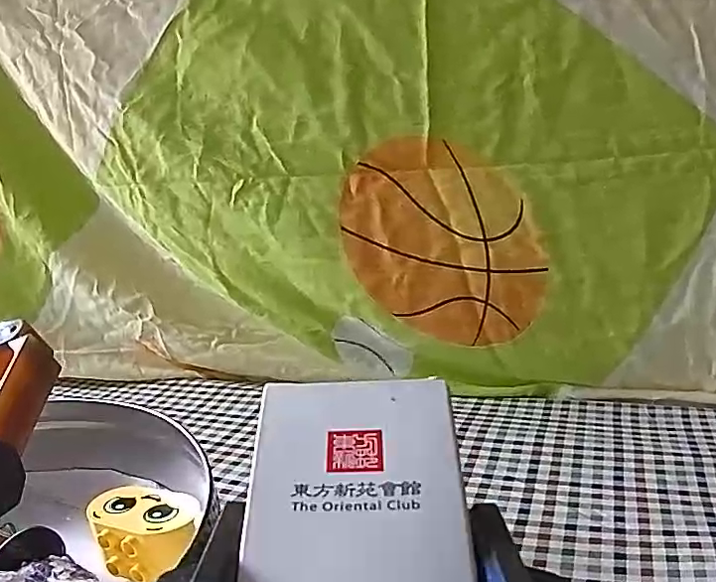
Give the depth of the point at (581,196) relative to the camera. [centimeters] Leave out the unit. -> 41.7
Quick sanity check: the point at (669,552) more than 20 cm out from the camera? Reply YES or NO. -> YES
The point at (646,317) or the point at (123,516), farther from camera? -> point at (646,317)
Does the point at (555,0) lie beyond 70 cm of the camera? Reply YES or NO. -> NO
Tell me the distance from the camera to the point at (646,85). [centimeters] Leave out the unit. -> 38.9
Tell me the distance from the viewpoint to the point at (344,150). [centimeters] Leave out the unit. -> 45.4
